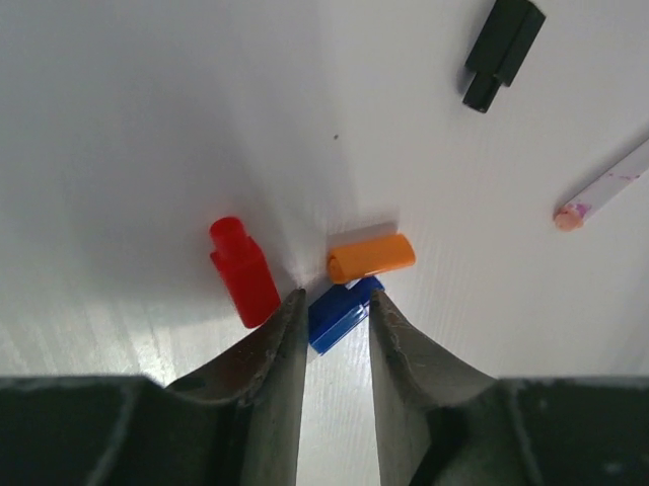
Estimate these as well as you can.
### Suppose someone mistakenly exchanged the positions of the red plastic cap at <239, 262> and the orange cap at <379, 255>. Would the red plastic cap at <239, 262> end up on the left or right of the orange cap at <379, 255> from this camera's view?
right

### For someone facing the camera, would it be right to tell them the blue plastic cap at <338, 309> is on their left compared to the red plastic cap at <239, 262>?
yes

